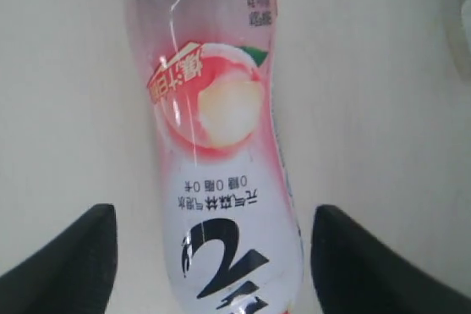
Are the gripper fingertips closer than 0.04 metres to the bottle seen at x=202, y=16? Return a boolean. False
